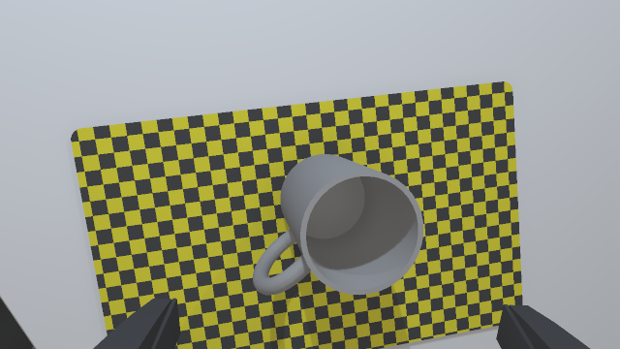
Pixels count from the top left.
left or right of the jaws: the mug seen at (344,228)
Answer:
Right.
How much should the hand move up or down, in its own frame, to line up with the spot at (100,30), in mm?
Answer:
Up 67 millimetres.
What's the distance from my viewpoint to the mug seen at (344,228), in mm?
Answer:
Roughly 346 millimetres.
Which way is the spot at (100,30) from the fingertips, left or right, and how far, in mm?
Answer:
Left 152 millimetres.
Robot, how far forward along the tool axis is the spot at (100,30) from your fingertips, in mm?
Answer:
Roughly 209 millimetres.
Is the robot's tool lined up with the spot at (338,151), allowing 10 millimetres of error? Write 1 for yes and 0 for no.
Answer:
0
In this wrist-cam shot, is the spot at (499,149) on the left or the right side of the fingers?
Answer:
Right.
